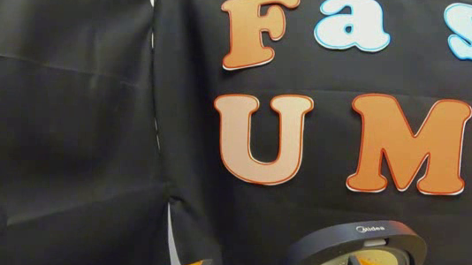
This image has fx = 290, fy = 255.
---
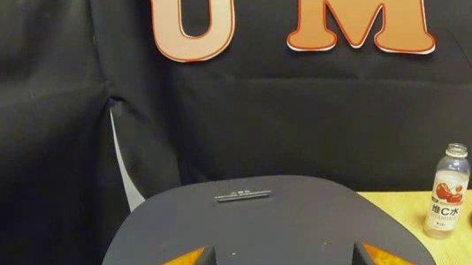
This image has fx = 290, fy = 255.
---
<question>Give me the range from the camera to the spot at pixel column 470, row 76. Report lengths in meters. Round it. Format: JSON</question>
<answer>{"answer_m": 0.51}</answer>
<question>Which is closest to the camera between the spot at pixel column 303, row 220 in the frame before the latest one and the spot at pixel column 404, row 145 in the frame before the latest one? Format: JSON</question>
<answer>{"answer": "spot at pixel column 404, row 145 in the frame before the latest one"}</answer>
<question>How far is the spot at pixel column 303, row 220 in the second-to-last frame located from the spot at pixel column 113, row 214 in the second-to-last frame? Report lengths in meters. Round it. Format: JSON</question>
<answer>{"answer_m": 0.58}</answer>
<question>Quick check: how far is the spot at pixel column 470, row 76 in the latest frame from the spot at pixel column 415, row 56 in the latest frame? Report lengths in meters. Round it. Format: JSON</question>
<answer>{"answer_m": 0.16}</answer>
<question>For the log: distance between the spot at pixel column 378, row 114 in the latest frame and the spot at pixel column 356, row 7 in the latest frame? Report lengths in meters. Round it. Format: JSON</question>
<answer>{"answer_m": 0.30}</answer>
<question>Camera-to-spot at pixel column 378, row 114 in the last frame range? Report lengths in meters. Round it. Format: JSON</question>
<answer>{"answer_m": 0.62}</answer>
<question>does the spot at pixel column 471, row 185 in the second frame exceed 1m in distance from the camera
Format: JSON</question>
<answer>{"answer": false}</answer>
